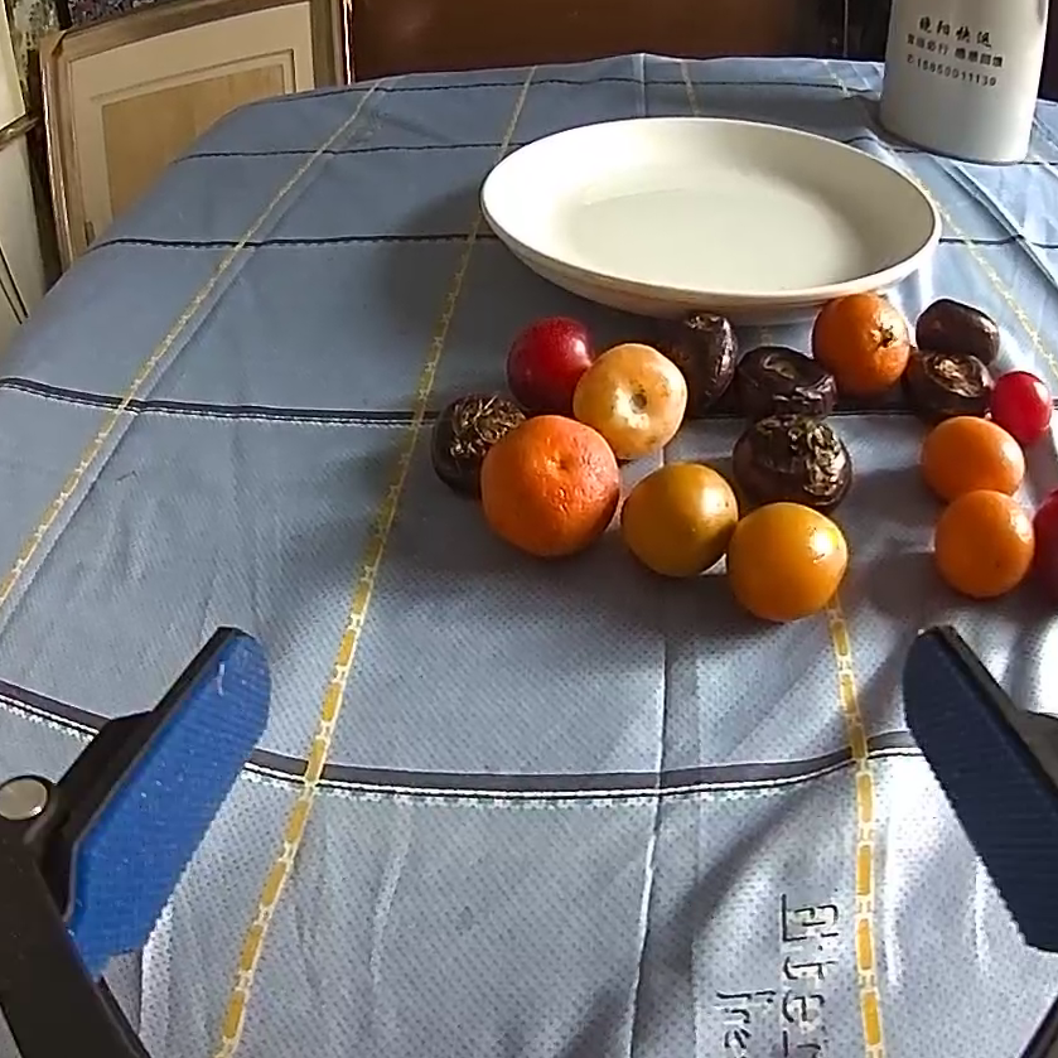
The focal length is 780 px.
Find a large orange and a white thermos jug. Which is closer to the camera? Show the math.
Large orange: at (549, 474), depth: about 24.4 cm
White thermos jug: at (970, 8), depth: about 49.2 cm
Depths: 24.4 < 49.2
Answer: large orange
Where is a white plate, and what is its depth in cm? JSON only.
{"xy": [738, 218], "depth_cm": 45.2}
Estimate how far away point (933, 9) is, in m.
0.512
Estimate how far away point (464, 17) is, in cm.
121.4
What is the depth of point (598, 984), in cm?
15.0
